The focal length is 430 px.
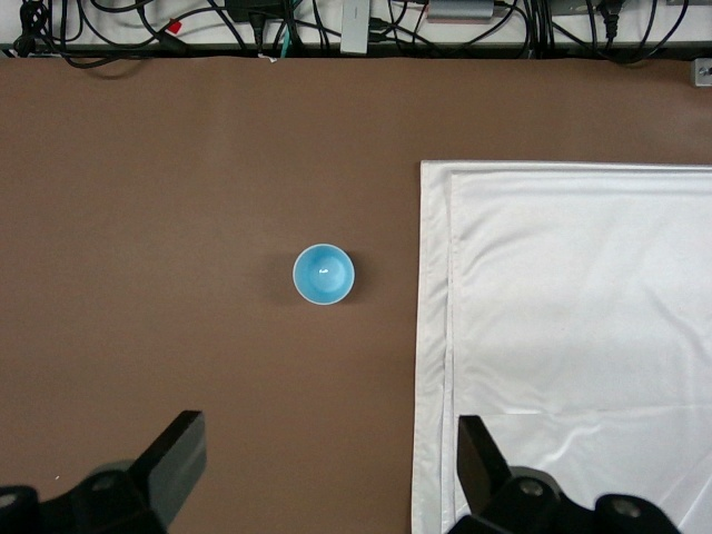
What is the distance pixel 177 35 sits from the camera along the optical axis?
2.080 feet

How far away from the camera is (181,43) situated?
63.0 cm

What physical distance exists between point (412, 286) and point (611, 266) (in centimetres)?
29.1

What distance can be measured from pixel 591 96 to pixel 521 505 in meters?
0.687

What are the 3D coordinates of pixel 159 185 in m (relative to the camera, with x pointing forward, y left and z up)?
(0.625, 0.291, 0.126)

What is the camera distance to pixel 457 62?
2.069ft

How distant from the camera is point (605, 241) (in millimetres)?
623

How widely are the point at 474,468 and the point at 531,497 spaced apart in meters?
0.028

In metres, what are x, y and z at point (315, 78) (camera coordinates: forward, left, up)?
(0.629, 0.065, 0.283)

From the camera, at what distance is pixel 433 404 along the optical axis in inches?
24.38

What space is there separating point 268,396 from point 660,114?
0.708m

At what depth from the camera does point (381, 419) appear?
2.039 feet

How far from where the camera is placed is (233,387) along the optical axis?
2.039 ft

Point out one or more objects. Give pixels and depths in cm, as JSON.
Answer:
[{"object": "blue cup", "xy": [324, 275], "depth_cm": 59.2}]

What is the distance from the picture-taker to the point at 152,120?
0.626 m
